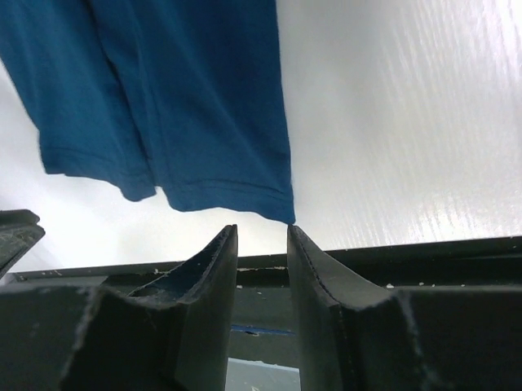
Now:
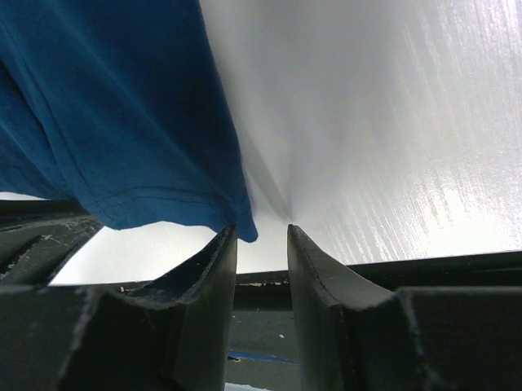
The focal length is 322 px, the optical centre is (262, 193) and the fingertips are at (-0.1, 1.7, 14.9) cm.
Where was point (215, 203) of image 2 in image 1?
[269, 194]
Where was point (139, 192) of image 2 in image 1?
[207, 183]
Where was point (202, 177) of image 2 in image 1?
[262, 170]
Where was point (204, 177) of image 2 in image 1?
[263, 170]
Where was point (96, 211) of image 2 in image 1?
[171, 195]
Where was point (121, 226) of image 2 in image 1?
[186, 208]
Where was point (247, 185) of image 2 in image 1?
[293, 178]
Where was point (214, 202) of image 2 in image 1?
[268, 193]
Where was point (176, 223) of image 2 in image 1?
[230, 209]
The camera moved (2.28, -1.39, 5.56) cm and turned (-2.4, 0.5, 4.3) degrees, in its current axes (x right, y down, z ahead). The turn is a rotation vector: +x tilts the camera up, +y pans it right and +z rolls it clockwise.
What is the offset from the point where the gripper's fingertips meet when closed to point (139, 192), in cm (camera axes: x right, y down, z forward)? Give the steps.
In image 1: (207, 183)
Lens distortion: small
Corrected for the turn = (207, 183) rotated by (2.4, -0.5, -4.3) degrees = (203, 174)
Disparity in x = 203 - 139 = 64 px
Pixels from centre = 203 - 262 = -59 px
Depth = (focal length * move right - pixels from centre * move ahead) / disparity = (322 * 2.28 - (-59) * 5.56) / 64 = (734.16 - (-328.04)) / 64 = 1062.2 / 64 = 16.6 cm
Right of the camera = (x - centre x) * depth / focal length = (139 - 262) * 16.6 / 322 = -6.3 cm
Down from the camera = (y - centre y) * depth / focal length = (192 - 193) * 16.6 / 322 = -0.1 cm
From the fingertips = (right, down, depth) - fingertips = (-6.3, -0.1, 16.6) - (-0.1, 1.7, 14.9) = (-6.2, -1.8, 1.7) cm
Between the fingers? no
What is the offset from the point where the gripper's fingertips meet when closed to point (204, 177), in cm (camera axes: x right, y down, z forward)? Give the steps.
In image 1: (263, 170)
Lens distortion: small
Corrected for the turn = (263, 170) rotated by (2.4, -0.5, -4.3) degrees = (258, 157)
Disparity in x = 258 - 204 = 54 px
Pixels from centre = 258 - 262 = -4 px
Depth = (focal length * move right - pixels from centre * move ahead) / disparity = (322 * 2.28 - (-4) * 5.56) / 54 = (734.16 - (-22.24)) / 54 = 756.4 / 54 = 14.0 cm
Right of the camera = (x - centre x) * depth / focal length = (204 - 262) * 14.0 / 322 = -2.5 cm
Down from the camera = (y - centre y) * depth / focal length = (177 - 193) * 14.0 / 322 = -0.7 cm
From the fingertips = (right, down, depth) - fingertips = (-2.5, -0.7, 14.0) - (-0.1, 1.7, 14.9) = (-2.4, -2.4, -0.9) cm
Between the fingers? no
